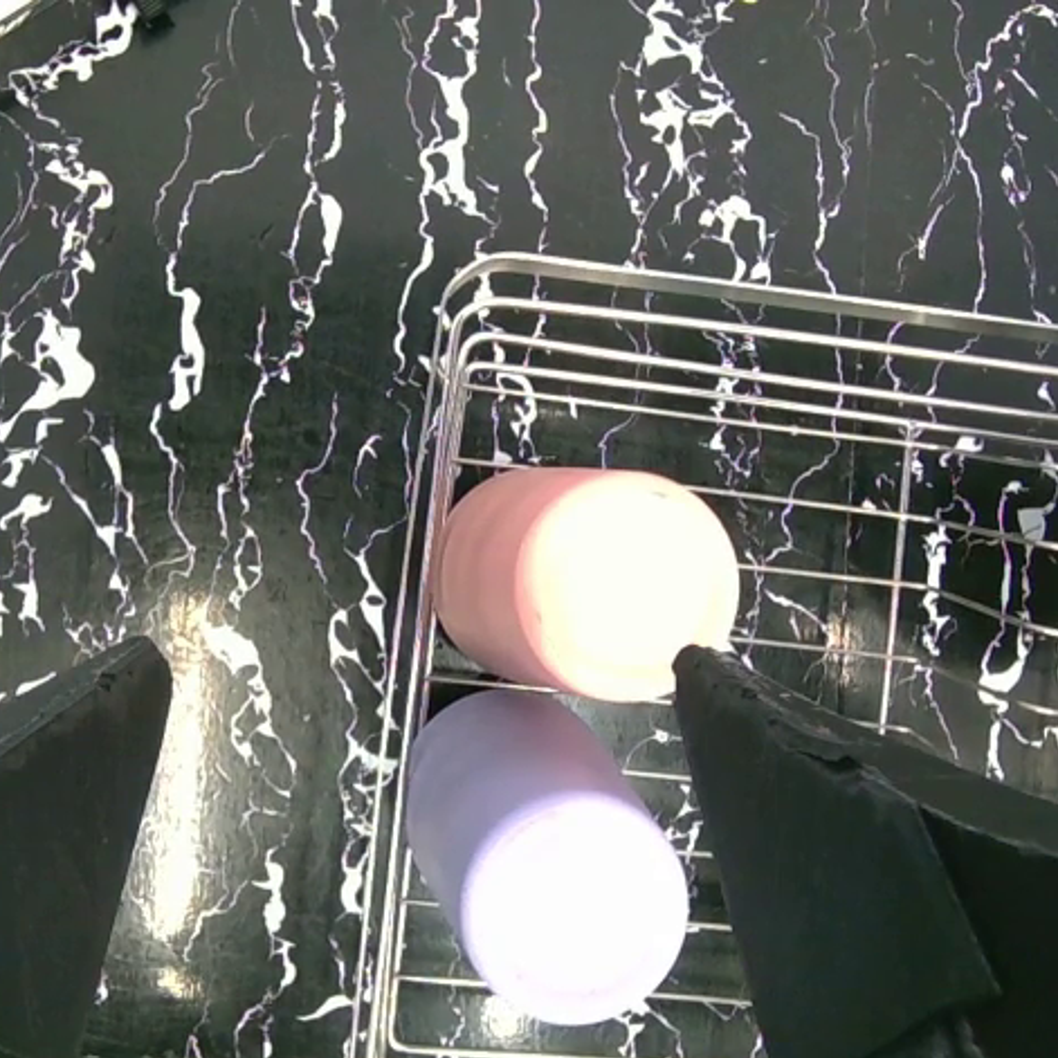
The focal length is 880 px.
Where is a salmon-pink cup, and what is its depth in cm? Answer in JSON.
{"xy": [576, 573], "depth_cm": 22.6}
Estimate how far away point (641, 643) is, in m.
0.227
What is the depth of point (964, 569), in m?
0.398
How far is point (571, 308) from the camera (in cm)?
32.6
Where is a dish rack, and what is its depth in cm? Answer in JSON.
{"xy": [915, 472], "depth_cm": 39.8}
